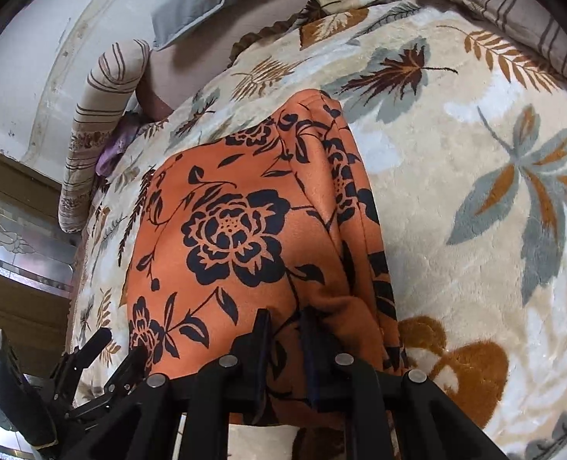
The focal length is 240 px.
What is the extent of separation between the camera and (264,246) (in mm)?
130

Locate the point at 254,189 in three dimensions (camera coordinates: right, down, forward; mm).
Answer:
(-19, -27, 155)

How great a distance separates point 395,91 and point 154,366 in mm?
310

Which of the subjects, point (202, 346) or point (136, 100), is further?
point (136, 100)

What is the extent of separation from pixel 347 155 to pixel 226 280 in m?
0.11

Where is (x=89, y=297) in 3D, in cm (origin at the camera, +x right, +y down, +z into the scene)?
(-48.1, 15.4, 42.6)

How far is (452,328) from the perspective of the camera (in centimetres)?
9.7

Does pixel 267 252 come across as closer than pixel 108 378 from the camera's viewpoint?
Yes

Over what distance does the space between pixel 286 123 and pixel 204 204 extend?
0.292 ft

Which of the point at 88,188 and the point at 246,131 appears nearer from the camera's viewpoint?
the point at 246,131

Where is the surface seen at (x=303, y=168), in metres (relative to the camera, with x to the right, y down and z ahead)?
(0.012, -0.038, 0.142)

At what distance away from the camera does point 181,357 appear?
121mm

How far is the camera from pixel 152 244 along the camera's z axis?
0.18 m

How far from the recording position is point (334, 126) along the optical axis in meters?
0.16

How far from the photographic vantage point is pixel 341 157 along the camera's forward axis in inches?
5.69

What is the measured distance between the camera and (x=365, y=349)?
0.08 metres

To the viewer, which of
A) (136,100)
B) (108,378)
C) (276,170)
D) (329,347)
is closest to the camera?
(329,347)

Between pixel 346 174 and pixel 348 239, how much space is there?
0.04 meters

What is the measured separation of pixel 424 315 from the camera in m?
0.11

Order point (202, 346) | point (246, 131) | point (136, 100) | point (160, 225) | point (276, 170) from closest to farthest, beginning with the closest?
point (202, 346) < point (276, 170) < point (160, 225) < point (246, 131) < point (136, 100)

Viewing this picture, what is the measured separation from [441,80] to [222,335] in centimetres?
27.9

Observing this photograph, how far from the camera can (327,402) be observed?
59 mm

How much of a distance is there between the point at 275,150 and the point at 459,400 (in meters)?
0.21
